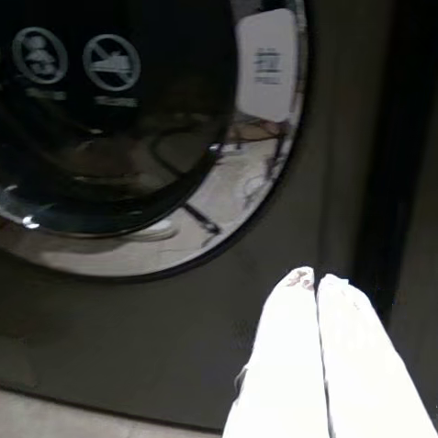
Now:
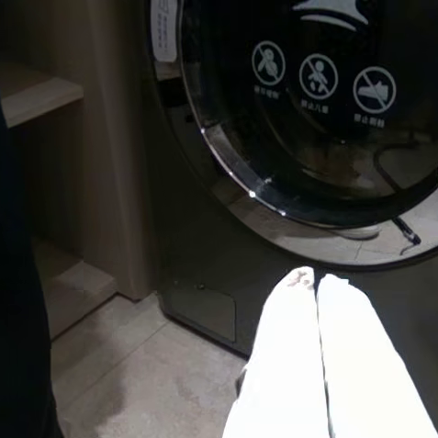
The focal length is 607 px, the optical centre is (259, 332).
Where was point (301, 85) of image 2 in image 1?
[22, 70]
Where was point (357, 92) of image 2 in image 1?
[92, 68]
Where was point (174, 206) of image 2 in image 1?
out of view
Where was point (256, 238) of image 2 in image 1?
[26, 264]
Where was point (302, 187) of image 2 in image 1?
[62, 195]
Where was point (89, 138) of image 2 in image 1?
out of view
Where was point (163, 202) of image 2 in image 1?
out of view
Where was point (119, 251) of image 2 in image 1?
out of view
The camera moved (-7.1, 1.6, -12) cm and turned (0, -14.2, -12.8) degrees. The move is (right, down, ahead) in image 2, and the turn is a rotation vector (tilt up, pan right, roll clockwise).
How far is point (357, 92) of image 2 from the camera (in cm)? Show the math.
Match in image 1: (92, 68)
Lens distortion: small
Corrected for the turn = (92, 68) rotated by (0, 14.2, 12.8) degrees = (306, 61)
Parallax in x = 306 - 357 = -51 px
Pixels from centre = 306 - 259 = 47 px
Depth = (focal length * move right - pixels from centre * move ahead) / parallax = (607 * (-7.1) - 47 * (-12)) / (-51) = (-4309.7 - (-564)) / (-51) = -3745.7 / (-51) = 73.4 cm
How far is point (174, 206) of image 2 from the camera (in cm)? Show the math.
Match in image 1: out of view, so can't triangulate
Estimated depth ≈ 103.3 cm
